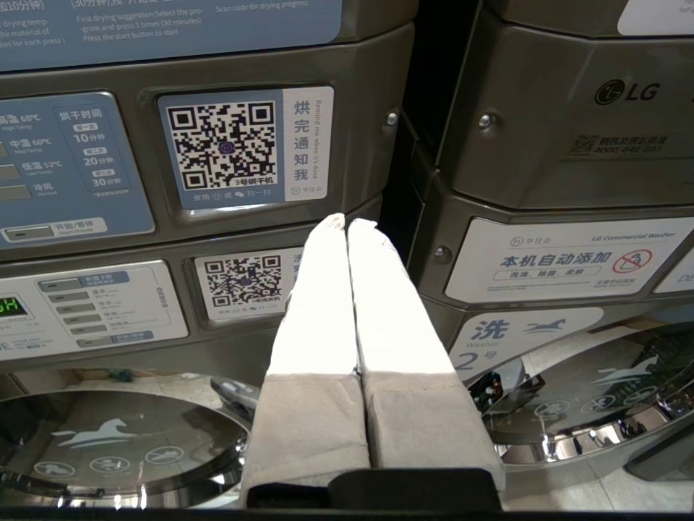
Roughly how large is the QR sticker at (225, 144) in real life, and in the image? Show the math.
True size ≈ 6.2 cm
Edge pixels: (174, 148), (276, 142)
Apparent size = √((276 - 174)² + (148 - 142)²) = 102 px
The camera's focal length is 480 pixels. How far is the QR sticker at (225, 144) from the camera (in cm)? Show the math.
Depth = focal length × true size / apparent size = 480 × 6.2 / 102 = 29.2 cm
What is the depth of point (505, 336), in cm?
51.2
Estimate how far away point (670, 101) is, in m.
0.297
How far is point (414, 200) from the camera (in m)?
0.432
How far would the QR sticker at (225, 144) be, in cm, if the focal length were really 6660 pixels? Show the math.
Depth = focal length × true size / apparent size = 6660 × 6.2 / 102 = 404.8 cm
